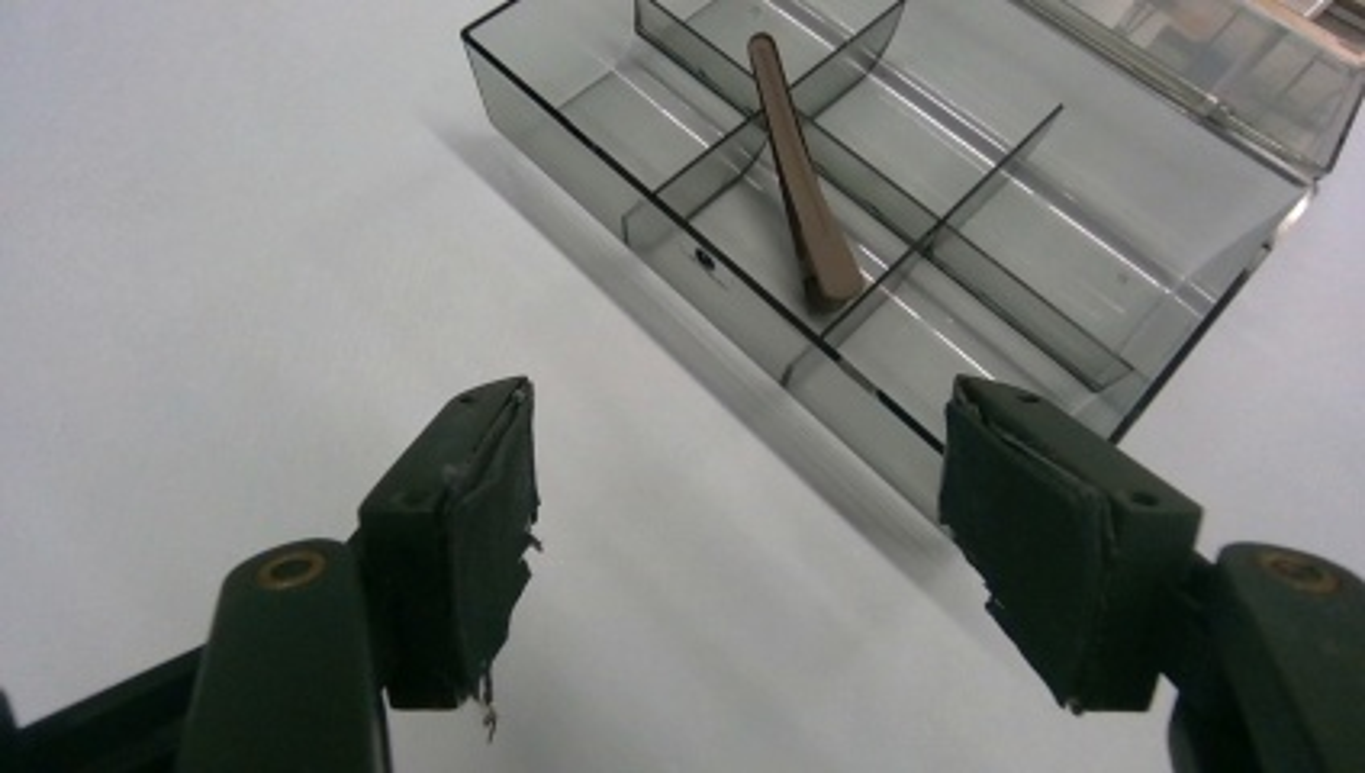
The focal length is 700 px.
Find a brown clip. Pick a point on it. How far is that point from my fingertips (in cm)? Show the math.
Where the fingertips would meet: pixel (736, 426), depth ~ 11.2 cm
Brown clip: pixel (796, 178), depth ~ 19.4 cm
Forward = object depth - fingertip depth = 19.4 - 11.2 = 8.2 cm
Right of the fingertips ~ 2.3 cm
Down from the fingertips ~ -6.4 cm
Straight-line distance = sqrt(forward**2 + right**2 + down**2) = sqrt(8.2**2 + 2.3**2 + (-6.4)**2) = 10.7 cm
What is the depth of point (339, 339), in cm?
19.5
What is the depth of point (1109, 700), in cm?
7.2
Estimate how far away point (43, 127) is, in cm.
21.8
